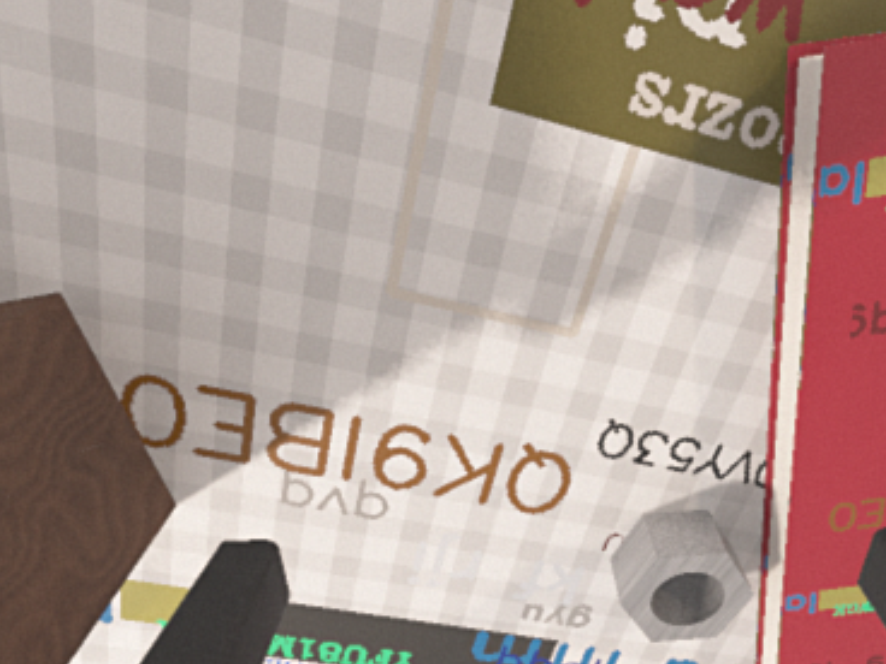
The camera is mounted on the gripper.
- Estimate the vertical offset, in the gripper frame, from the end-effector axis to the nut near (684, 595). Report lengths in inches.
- 2 inches down
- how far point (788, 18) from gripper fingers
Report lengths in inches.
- 4 inches
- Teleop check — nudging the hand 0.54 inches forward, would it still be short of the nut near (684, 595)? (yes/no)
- Yes
